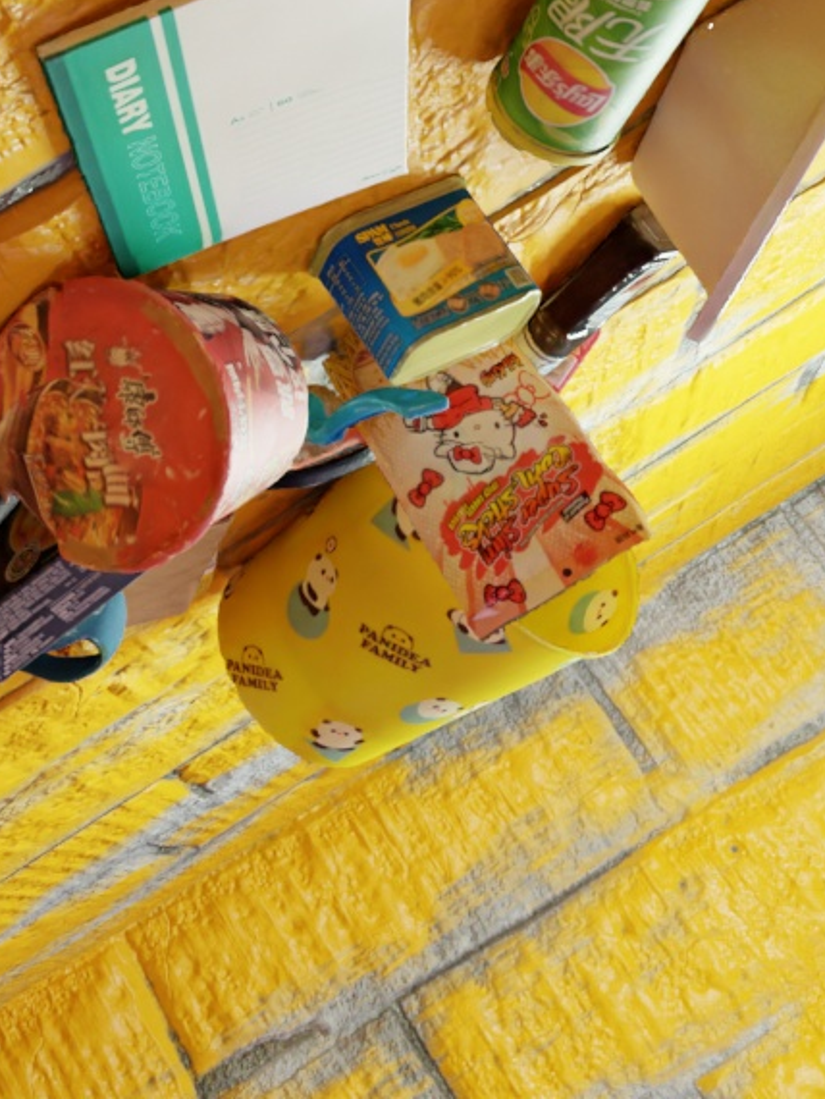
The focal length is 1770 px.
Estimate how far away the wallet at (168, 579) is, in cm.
113.9
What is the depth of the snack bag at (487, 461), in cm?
108.1
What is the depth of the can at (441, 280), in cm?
96.9
